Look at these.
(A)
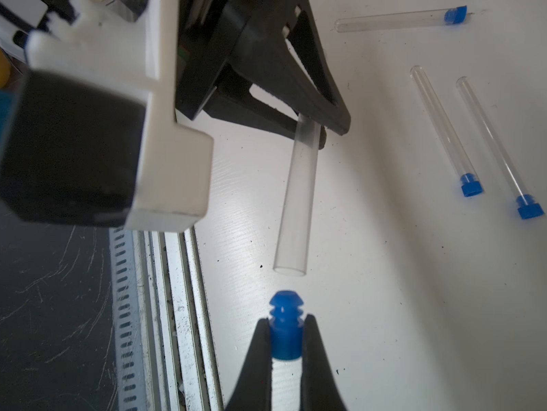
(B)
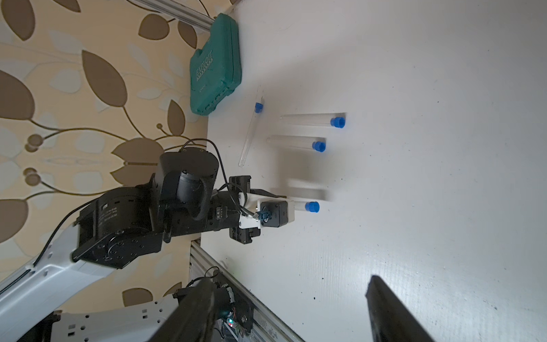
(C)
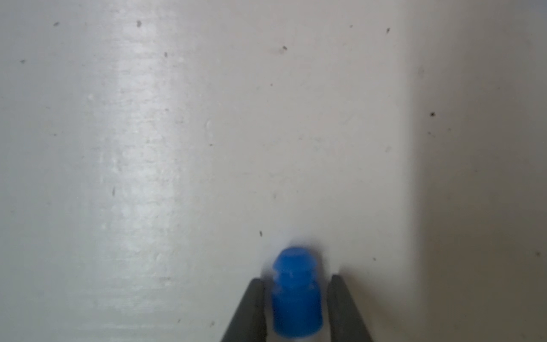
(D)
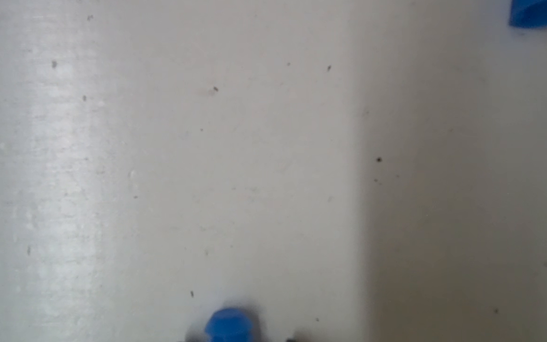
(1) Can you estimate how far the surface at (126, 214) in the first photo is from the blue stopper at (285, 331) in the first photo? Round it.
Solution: approx. 7 cm
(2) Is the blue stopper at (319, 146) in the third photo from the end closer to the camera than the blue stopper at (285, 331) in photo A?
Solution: no
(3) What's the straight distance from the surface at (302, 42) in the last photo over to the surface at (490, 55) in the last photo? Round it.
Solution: approx. 6 cm
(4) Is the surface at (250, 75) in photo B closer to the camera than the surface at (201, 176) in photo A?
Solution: no
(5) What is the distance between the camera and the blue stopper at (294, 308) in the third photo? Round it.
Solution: approx. 9 cm
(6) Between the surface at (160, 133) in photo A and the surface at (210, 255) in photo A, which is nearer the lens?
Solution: the surface at (160, 133) in photo A
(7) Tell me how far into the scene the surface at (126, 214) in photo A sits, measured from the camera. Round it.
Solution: approx. 6 cm
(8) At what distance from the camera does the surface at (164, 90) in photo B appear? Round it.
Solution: approx. 76 cm
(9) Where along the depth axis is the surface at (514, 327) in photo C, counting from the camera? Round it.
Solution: approx. 10 cm
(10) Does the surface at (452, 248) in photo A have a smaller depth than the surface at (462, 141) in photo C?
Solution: no
